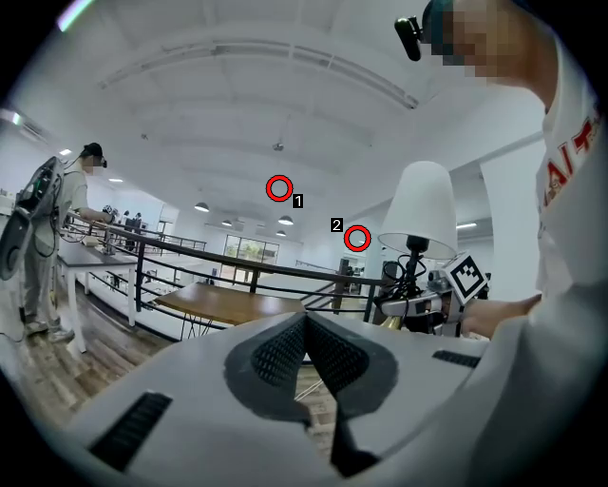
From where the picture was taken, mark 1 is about 5.02 m away.
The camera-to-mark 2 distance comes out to 4.50 m.
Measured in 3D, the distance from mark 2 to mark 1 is 3.25 m.
